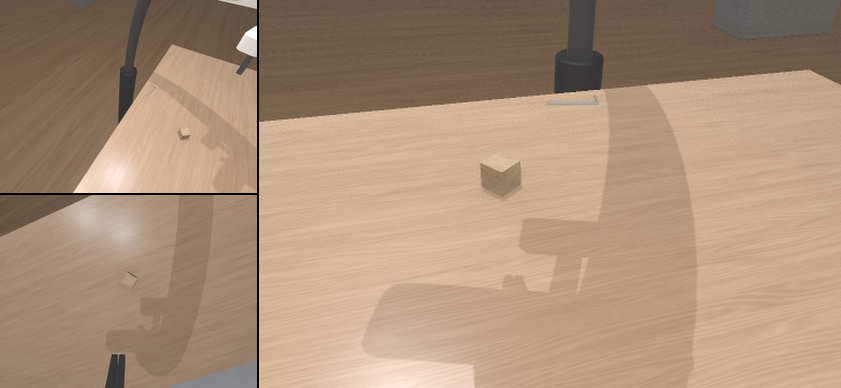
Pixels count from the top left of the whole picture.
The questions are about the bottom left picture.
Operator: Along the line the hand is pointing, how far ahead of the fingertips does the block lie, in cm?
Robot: 30 cm
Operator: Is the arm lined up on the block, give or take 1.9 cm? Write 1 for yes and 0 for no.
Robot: 0
